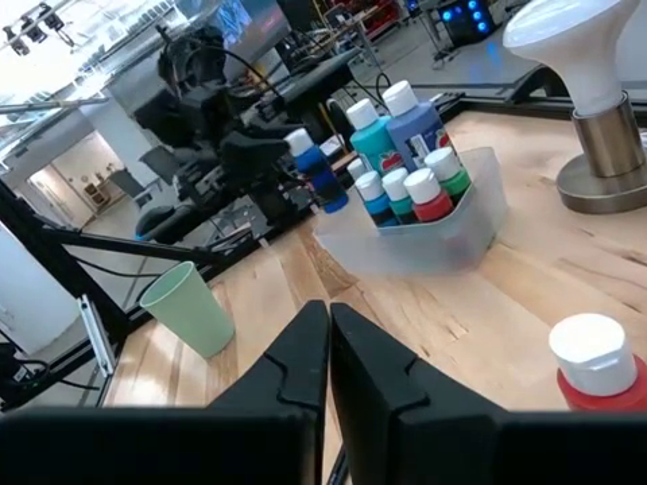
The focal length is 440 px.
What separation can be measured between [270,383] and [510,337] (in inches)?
12.28

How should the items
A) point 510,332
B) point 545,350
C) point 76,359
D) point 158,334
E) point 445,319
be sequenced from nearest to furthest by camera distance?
1. point 545,350
2. point 510,332
3. point 445,319
4. point 158,334
5. point 76,359

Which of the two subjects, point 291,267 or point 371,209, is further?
point 291,267

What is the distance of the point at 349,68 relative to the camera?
117.0 centimetres

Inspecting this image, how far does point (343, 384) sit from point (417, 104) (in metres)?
0.388

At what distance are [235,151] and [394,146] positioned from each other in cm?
18.2

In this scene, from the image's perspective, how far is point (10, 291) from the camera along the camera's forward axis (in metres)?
3.505

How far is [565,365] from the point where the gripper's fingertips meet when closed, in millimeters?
128

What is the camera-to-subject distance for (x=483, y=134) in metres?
0.661

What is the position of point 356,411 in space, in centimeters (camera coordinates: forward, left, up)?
(7.9, -0.6, -3.0)

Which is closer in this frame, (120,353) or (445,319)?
(445,319)

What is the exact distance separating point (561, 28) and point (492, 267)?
7.72 inches

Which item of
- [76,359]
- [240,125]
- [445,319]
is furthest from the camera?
[76,359]

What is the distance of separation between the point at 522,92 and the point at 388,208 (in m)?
0.327

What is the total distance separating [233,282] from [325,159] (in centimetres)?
31.4

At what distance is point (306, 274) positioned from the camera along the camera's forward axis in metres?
0.598

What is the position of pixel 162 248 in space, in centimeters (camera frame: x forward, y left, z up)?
(75.0, 28.5, -1.1)

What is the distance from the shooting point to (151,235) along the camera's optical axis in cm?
108.7

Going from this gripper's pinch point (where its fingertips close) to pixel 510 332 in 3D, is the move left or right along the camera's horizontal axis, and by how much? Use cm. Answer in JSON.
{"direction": "right", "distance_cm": 13.8}

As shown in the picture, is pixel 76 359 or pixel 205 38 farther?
pixel 76 359

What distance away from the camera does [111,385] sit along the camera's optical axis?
0.639m

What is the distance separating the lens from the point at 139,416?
1.37 inches

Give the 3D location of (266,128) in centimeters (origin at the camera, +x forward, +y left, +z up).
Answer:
(52.0, 7.0, 13.6)

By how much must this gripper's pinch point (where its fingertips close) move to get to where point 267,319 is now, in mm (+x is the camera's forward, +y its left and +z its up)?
(441, 73, -79)

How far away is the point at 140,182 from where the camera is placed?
14.587 ft

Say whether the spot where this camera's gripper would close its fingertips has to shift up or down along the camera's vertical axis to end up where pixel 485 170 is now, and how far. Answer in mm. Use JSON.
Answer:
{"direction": "up", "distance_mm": 87}

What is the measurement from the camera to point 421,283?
445mm
